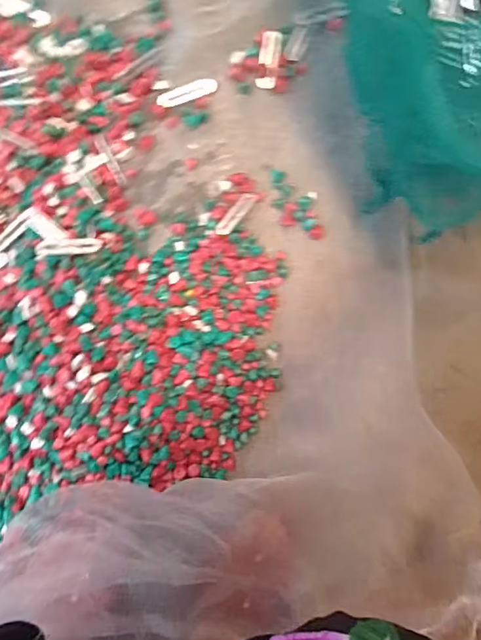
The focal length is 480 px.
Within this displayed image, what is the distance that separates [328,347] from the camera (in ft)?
1.783

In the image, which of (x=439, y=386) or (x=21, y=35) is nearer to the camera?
(x=21, y=35)

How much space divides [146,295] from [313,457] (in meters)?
0.257

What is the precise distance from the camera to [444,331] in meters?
0.576

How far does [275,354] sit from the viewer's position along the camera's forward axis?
537 mm

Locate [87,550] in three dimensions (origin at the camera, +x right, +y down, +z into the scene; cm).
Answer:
(-14.0, 21.1, 43.8)

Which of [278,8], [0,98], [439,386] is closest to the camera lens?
[0,98]

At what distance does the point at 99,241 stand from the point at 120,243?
0.091ft

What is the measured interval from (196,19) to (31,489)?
0.521m

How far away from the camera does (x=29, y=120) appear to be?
1.497 ft

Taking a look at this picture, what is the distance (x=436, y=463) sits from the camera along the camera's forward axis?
54.1 centimetres

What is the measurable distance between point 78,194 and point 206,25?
0.224 m

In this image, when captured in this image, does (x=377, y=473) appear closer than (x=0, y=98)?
No

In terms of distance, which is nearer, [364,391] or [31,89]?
[31,89]

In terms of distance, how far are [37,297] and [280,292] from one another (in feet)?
0.843

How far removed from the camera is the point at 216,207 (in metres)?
0.520

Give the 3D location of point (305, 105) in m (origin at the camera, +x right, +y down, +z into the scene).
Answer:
(0.071, -0.235, 0.526)

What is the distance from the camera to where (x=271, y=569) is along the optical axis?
51.6 cm

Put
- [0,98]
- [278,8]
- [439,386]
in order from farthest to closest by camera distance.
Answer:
[439,386], [278,8], [0,98]

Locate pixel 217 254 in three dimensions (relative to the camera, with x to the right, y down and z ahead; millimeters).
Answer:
(-24, -70, 511)

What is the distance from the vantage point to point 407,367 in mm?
548

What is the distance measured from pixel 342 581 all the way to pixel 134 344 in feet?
1.145

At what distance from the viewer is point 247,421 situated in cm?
53.2
